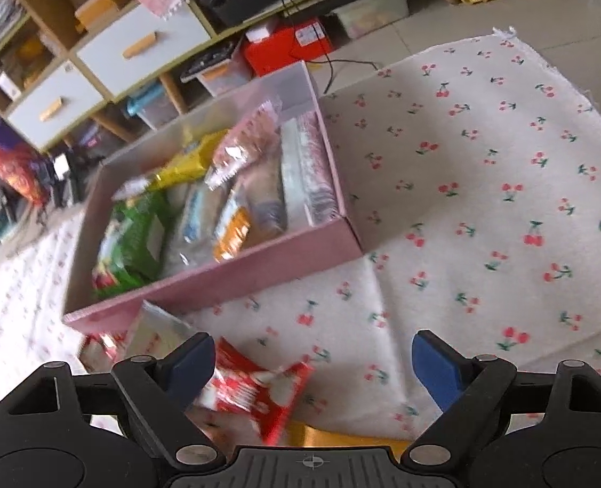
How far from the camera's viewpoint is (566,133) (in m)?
0.217

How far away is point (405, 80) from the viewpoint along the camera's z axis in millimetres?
325

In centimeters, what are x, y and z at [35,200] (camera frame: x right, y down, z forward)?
(-106.8, -17.5, 134.1)

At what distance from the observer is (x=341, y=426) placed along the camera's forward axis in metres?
0.199

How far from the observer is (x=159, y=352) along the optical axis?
0.825ft

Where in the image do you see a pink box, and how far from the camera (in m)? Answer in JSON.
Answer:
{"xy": [228, 275], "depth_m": 0.250}

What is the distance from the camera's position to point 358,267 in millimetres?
249

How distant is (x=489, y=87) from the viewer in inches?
10.67

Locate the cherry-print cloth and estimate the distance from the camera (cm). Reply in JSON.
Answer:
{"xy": [527, 195], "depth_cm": 21.7}

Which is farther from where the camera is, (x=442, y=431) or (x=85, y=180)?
(x=85, y=180)

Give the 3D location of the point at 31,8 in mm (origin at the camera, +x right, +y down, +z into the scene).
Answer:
(-737, -632, 751)

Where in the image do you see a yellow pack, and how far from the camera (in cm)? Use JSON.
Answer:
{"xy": [345, 438], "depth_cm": 18.7}

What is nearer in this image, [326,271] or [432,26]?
[326,271]

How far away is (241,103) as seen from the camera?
14.15 inches

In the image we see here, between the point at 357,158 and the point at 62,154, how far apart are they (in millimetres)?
1295

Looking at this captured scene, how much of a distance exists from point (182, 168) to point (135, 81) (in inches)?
34.69

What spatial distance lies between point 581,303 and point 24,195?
1.761 meters

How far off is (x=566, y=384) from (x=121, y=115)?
136.0 cm

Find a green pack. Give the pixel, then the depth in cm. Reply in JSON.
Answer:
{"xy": [129, 238], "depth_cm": 29.5}

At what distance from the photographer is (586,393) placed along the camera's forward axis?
0.068m

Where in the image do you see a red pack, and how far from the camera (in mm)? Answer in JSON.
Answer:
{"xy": [255, 395], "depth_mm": 205}

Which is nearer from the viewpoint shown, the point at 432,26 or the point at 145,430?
the point at 145,430
